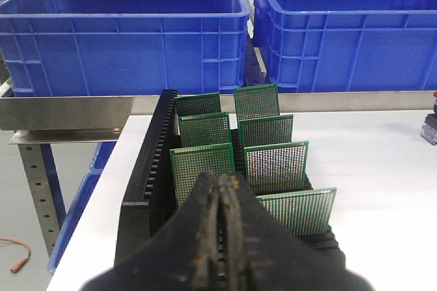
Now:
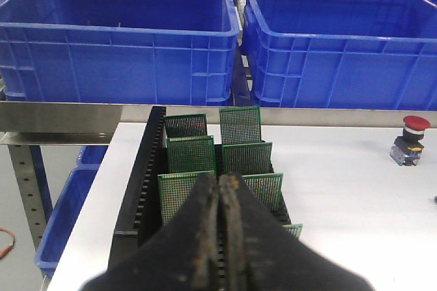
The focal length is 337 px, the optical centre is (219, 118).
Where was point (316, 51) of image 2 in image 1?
[333, 29]
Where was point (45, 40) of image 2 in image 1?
[51, 30]
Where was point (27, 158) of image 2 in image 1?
[38, 161]
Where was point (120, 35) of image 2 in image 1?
[127, 21]
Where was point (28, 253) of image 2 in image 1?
[42, 263]
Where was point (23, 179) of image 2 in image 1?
[35, 184]
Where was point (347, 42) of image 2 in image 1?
[367, 18]
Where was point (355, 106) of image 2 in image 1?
[378, 88]
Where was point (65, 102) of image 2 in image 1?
[73, 96]
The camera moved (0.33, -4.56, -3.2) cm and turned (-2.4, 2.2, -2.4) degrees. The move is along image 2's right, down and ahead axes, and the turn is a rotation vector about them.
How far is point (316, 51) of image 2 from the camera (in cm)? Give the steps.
In image 1: (333, 29)
Lens distortion: small
With the camera's turn undone = (333, 29) rotated by (2.4, -2.2, 2.4) degrees = (324, 20)
Parallax in y = 20 - 51 = -31 px
Pixels from centre = 20 - 118 = -98 px
Depth = (focal length * move down - pixels from centre * move ahead) / parallax = (337 * (-4.56) - (-98) * (-3.2)) / (-31) = (-1536.72 - 313.6) / (-31) = -1850.32 / (-31) = 59.7 cm
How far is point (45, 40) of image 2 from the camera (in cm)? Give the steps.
In image 1: (51, 30)
Lens distortion: small
With the camera's turn undone = (51, 30) rotated by (2.4, -2.2, 2.4) degrees = (37, 5)
Parallax in y = 5 - 40 = -35 px
Pixels from centre = 5 - 118 = -113 px
Depth = (focal length * move down - pixels from centre * move ahead) / parallax = (337 * (-4.56) - (-113) * (-3.2)) / (-35) = (-1536.72 - 361.6) / (-35) = -1898.32 / (-35) = 54.2 cm
